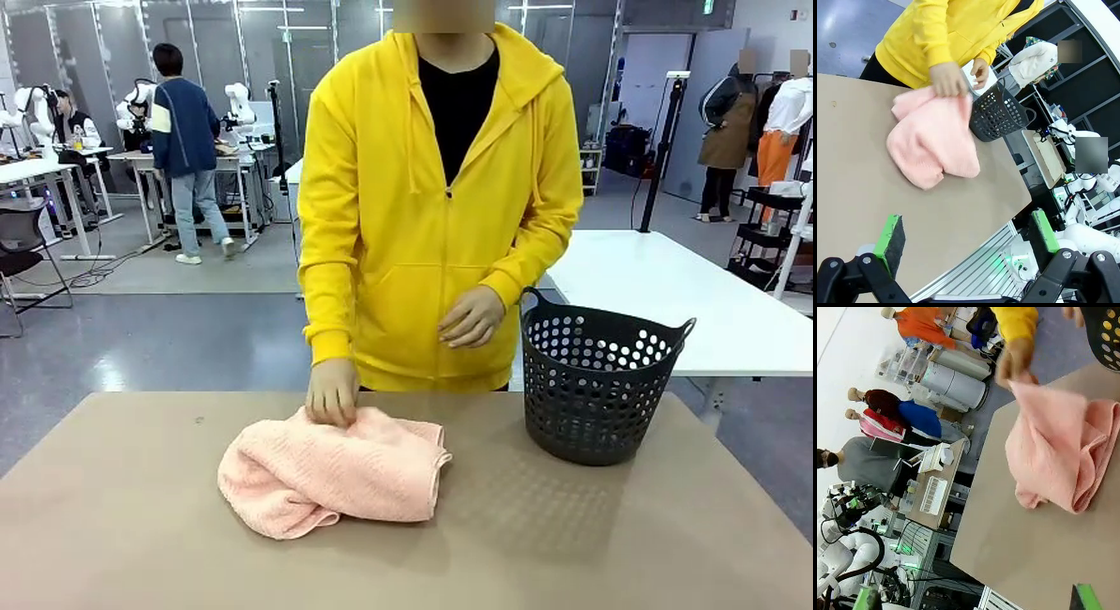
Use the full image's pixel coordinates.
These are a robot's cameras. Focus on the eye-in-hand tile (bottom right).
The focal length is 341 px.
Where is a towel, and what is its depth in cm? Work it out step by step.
Pixel: (1061, 450)
Opposite edges: (1053, 502), (1067, 391)
Span in the image = √((1067 - 1053)² + (502 - 391)²) = 112 px
True span ≈ 21.8 cm
Depth = focal length × true span / span in the image = 341 × 21.8 / 112 = 66.4 cm
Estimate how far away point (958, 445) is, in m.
2.183
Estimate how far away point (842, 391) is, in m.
3.784
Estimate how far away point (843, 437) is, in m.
3.834
